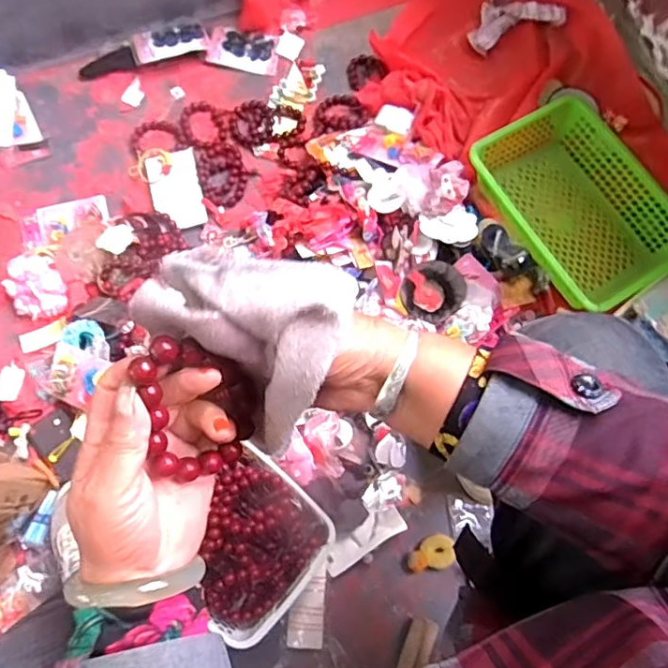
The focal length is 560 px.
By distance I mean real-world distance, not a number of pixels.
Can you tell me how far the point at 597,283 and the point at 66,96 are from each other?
0.97 m

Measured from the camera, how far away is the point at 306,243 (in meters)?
0.88

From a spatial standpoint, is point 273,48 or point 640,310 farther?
point 273,48

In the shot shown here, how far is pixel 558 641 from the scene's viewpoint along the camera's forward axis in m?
0.27

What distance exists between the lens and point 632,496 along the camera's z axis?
0.963 feet

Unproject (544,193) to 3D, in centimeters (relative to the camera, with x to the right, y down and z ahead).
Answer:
(36.6, -23.8, 97.9)

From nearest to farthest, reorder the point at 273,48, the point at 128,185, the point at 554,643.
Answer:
the point at 554,643 < the point at 128,185 < the point at 273,48

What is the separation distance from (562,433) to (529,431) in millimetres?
17

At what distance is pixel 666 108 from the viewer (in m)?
1.09

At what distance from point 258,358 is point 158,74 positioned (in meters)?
0.94

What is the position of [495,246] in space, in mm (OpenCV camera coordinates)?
(248, -129, 862)

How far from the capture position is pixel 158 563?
0.30 metres

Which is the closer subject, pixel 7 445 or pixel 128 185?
pixel 7 445

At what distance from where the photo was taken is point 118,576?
0.29 metres

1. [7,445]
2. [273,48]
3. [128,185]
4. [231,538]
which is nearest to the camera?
[231,538]

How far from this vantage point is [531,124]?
0.98m

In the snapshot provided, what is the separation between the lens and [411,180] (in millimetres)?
855

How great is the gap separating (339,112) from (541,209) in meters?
0.39

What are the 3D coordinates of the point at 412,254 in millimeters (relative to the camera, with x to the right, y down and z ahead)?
(119, -115, 843)

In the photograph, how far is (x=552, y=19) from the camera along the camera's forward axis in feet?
3.59

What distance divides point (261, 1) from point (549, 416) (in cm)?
104.0

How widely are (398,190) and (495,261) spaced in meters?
0.18
